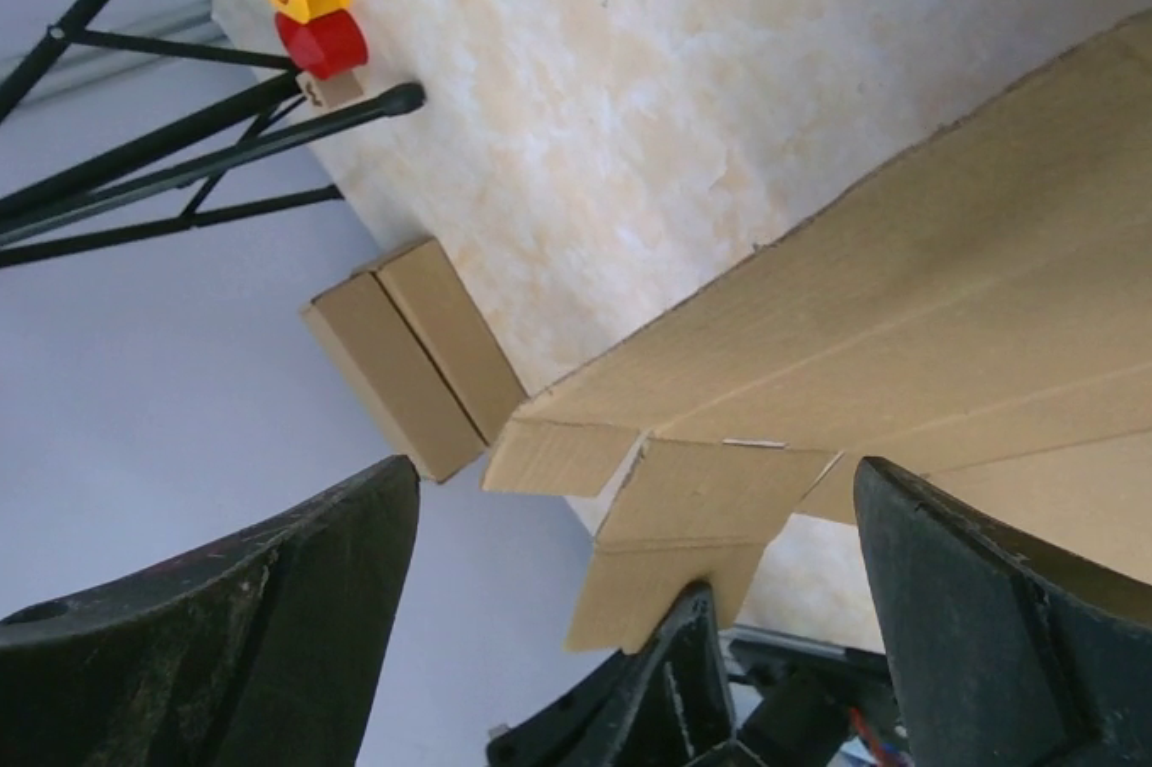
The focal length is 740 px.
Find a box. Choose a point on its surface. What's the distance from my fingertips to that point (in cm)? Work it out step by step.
Where the fingertips would meet: pixel (635, 466), depth ≈ 14.9 cm
Box: pixel (397, 324), depth ≈ 59.6 cm
Ahead = object depth − fingertip depth = 59.6 − 14.9 = 44.7 cm
Right of the fingertips ≈ -20.6 cm
Down from the fingertips ≈ -5.3 cm
Total distance = √(ahead² + right² + down²) = √(44.7² + (-20.6)² + (-5.3)²) = 49.5 cm
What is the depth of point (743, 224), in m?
0.338
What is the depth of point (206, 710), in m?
0.075
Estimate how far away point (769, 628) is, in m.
0.577
